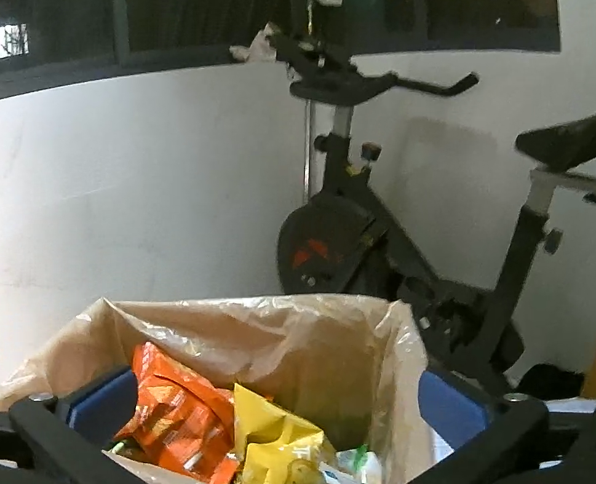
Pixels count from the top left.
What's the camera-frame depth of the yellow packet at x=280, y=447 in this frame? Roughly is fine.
32 centimetres.
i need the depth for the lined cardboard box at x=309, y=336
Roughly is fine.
39 centimetres.
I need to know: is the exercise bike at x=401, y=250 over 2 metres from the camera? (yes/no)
No.
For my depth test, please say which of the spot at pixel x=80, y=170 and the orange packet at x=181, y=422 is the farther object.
The spot at pixel x=80, y=170.
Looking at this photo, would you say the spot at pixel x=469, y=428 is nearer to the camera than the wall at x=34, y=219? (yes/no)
Yes.
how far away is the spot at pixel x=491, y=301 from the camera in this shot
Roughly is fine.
103 centimetres.
